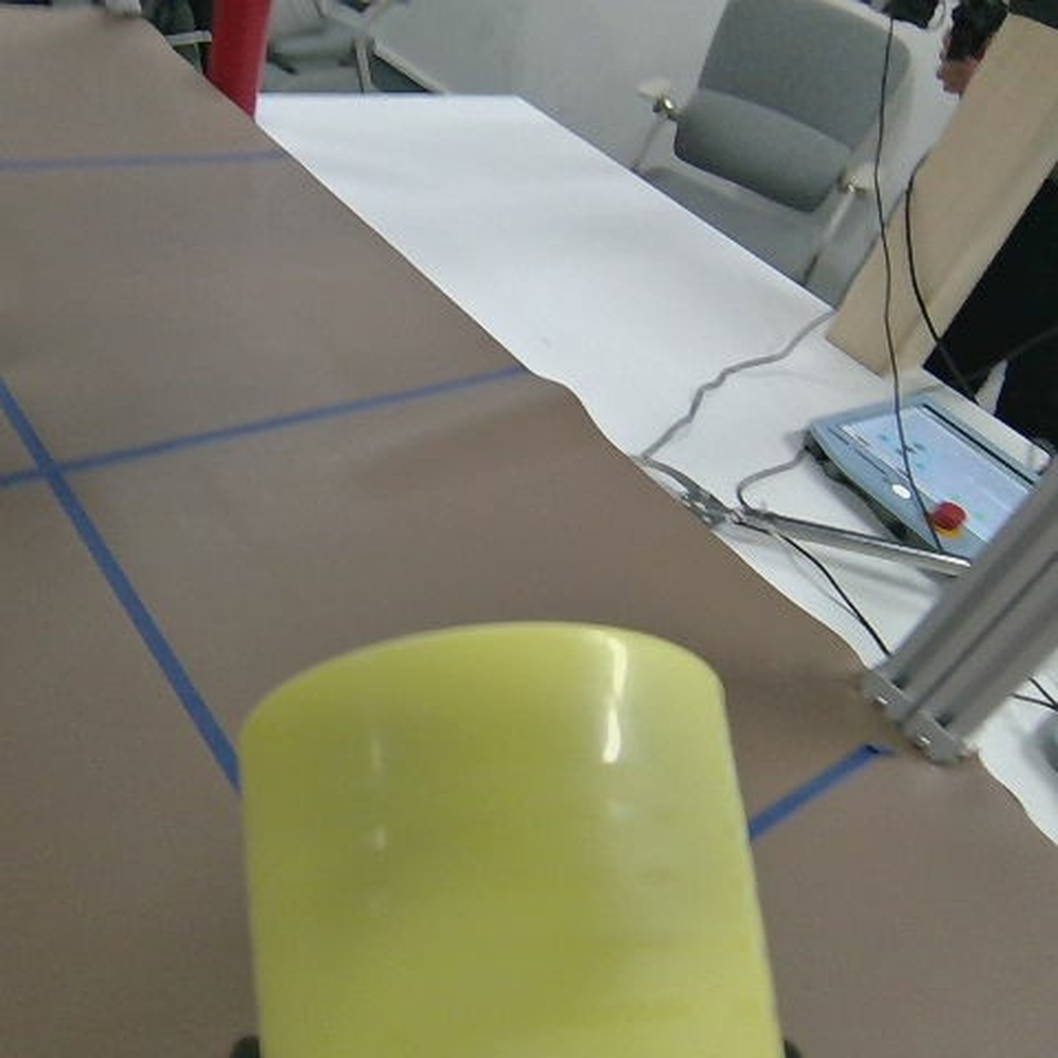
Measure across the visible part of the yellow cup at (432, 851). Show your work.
Real size ≈ 6.2 cm
Opposite edges: (247, 862), (744, 835)
Size in pixels = √((744 - 247)² + (862 - 835)²) = 498 px
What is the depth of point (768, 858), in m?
0.533
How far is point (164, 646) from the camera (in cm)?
54.1
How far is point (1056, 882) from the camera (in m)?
0.568
